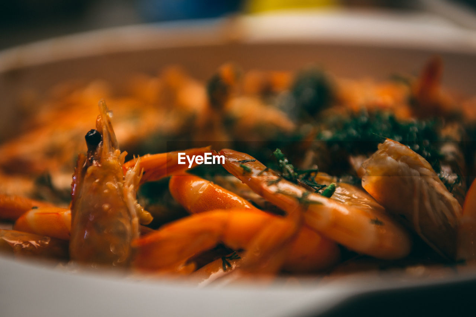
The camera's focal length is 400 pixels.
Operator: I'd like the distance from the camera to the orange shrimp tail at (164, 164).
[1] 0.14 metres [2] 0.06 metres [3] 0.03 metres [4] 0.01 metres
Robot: 1
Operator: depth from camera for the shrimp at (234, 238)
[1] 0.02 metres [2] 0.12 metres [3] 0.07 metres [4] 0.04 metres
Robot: 2
